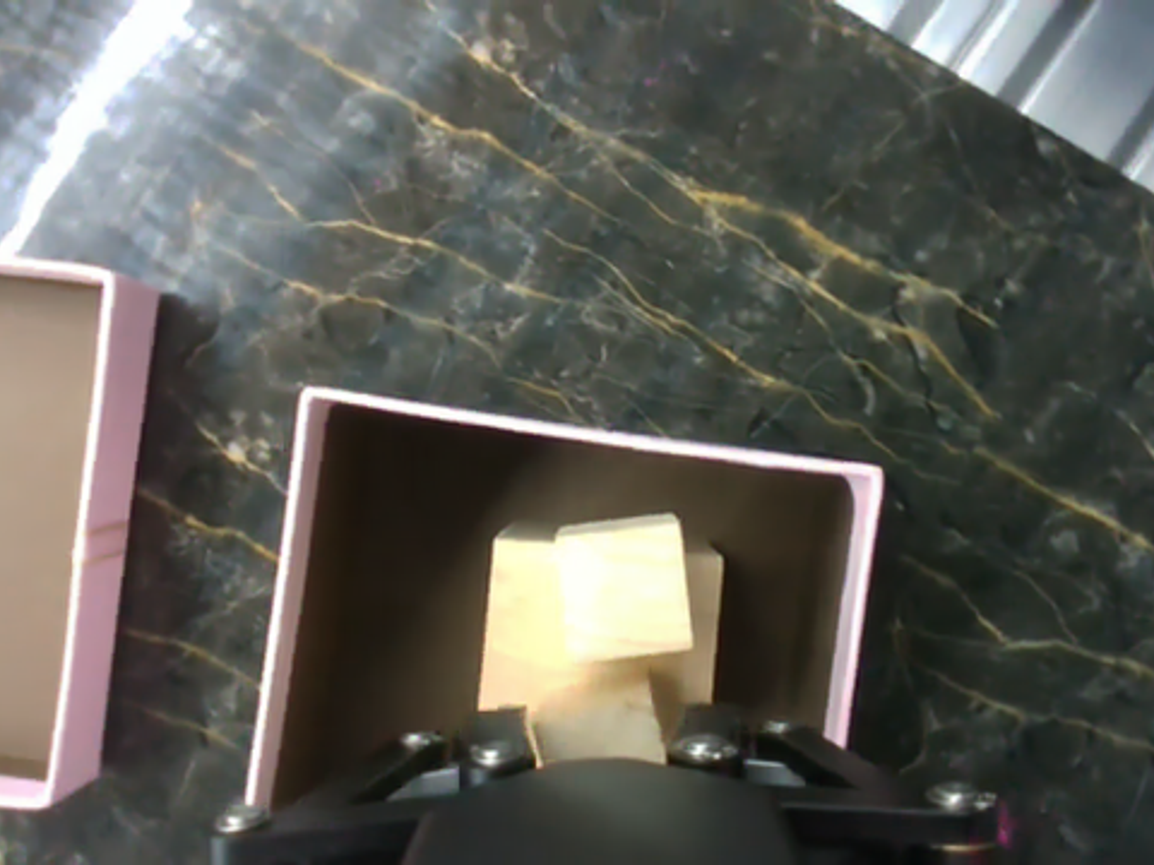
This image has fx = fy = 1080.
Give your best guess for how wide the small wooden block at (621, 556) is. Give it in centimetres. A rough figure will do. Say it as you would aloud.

three centimetres

